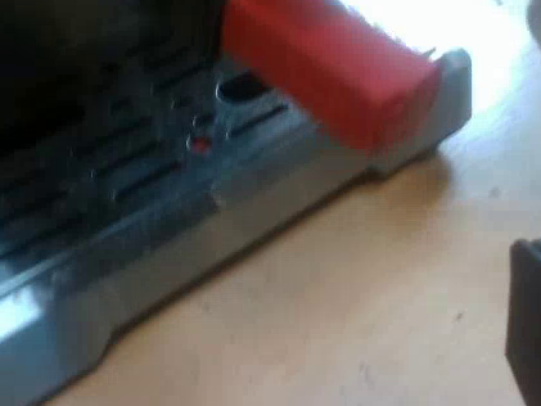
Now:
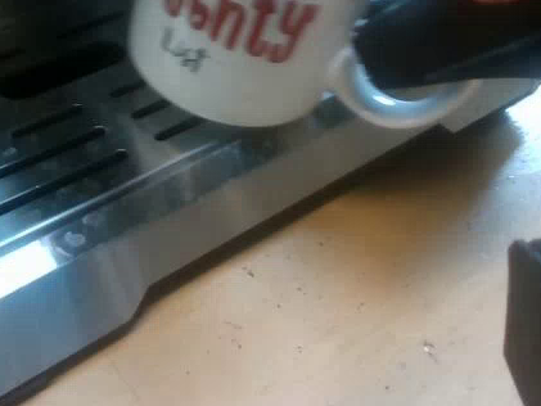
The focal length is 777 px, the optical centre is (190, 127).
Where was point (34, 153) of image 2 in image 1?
[4, 214]
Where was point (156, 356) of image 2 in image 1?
[121, 391]
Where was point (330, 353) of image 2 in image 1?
[277, 382]
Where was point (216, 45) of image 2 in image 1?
moved
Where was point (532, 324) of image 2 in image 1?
on the gripper
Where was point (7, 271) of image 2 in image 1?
out of view
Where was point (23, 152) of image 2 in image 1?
out of view
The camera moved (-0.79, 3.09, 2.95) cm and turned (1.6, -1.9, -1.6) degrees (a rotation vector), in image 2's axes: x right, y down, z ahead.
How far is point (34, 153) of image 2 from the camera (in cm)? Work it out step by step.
In image 1: (4, 214)
Lens distortion: small
Corrected for the turn = (4, 214) rotated by (-1.6, 1.9, 1.6) degrees = (28, 230)
Shift in y = 230 − 153 = 77 px
Pixels from centre = 230 − 127 = 103 px
Depth = (focal length × move down − pixels from centre × move ahead) ÷ shift = (777 × 3.09 − 103 × 2.95) ÷ 77 = (2400.93 − 303.85) ÷ 77 = 2097.08 ÷ 77 = 27.2 cm
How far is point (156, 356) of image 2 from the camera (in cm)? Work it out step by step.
In image 1: (121, 391)
Lens distortion: small
Corrected for the turn = (121, 391) rotated by (-1.6, 1.9, 1.6) degrees = (139, 413)
Shift in y = 413 − 356 = 57 px
Pixels from centre = 413 − 127 = 286 px
Depth = (focal length × move down − pixels from centre × move ahead) ÷ shift = (777 × 3.09 − 286 × 2.95) ÷ 57 = (2400.93 − 843.7) ÷ 57 = 1557.23 ÷ 57 = 27.3 cm
